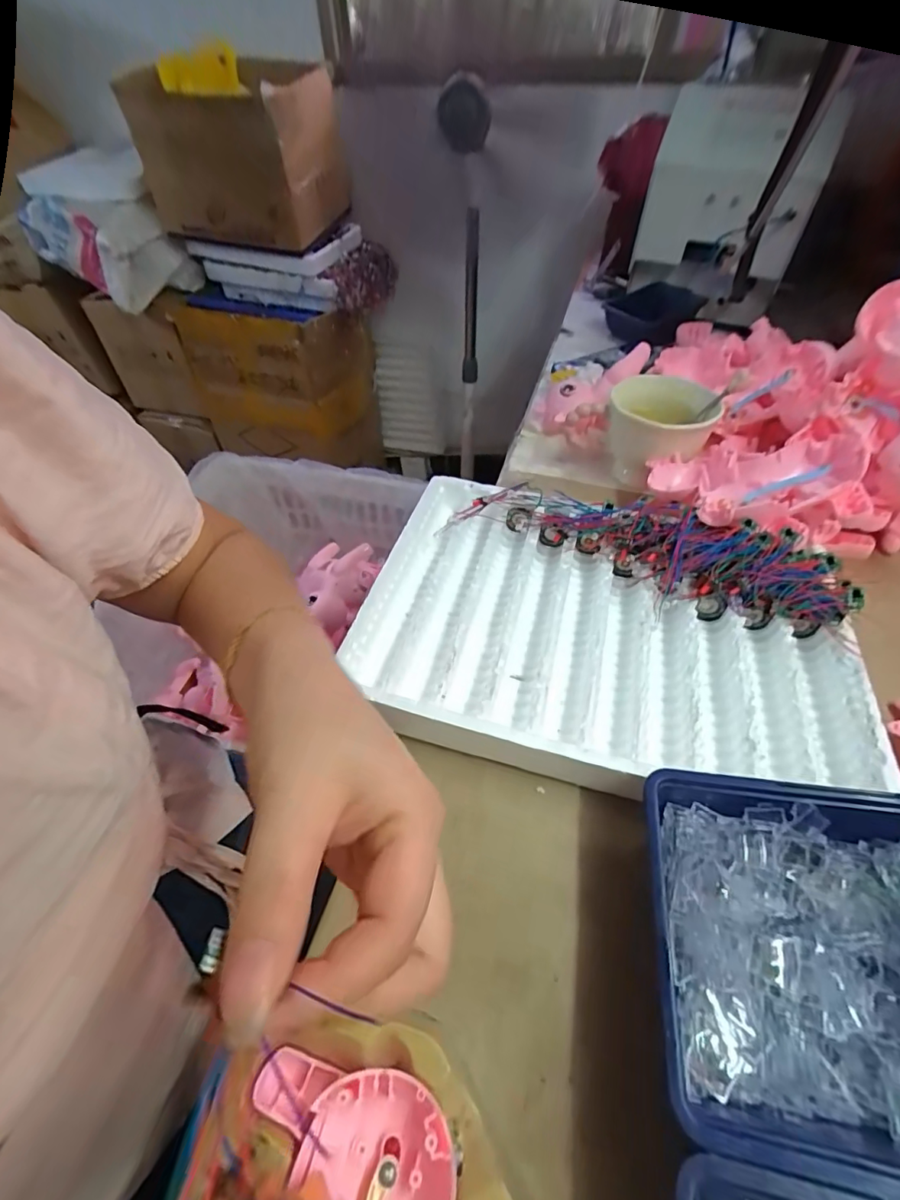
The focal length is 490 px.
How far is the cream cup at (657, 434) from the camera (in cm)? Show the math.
Endpoints: (607, 415), (721, 415)
True size ≈ 11.8 cm
Size in the image = 721 - 607 = 114 px
Depth = focal length × true size / size in the image = 490 × 11.8 / 114 = 50.7 cm
